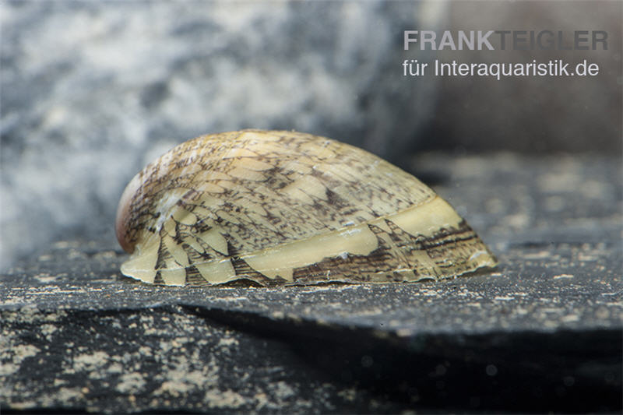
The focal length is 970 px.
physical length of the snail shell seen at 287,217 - 2.2 centimeters
